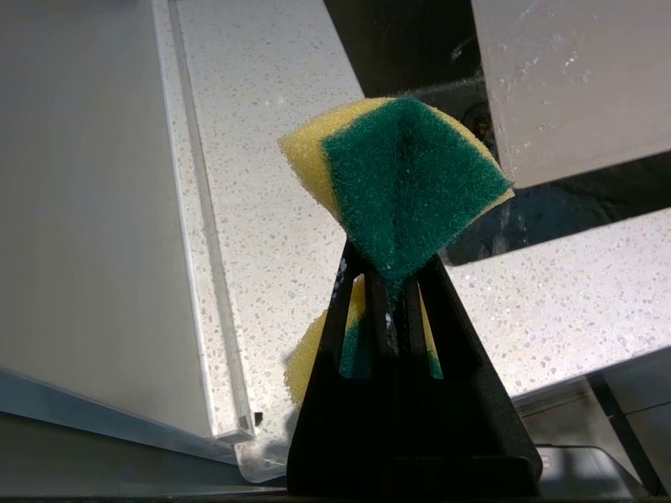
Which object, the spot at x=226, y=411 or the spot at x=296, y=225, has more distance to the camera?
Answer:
spot at x=296, y=225
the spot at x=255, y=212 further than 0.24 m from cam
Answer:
yes
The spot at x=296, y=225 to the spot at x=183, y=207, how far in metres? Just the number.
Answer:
0.086
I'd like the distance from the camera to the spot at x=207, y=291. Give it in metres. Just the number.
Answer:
0.309
